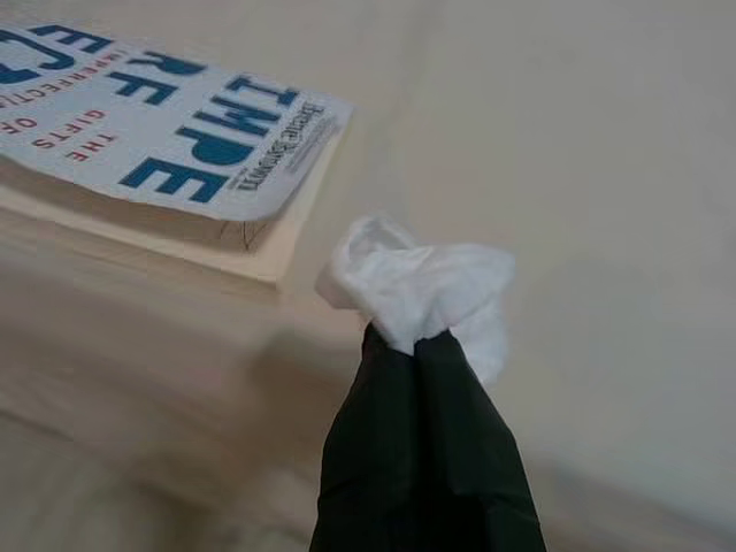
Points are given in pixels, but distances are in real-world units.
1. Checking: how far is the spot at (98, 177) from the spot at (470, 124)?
8.6 in
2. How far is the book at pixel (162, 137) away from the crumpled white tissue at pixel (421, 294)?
7.2 in
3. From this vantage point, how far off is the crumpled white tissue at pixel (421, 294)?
3.5 in
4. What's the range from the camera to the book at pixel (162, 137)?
8.7 in
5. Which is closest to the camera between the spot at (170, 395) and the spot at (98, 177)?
the spot at (98, 177)
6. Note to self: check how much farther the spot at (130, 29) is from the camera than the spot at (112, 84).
2.4 in
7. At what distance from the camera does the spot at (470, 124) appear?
12.0 in
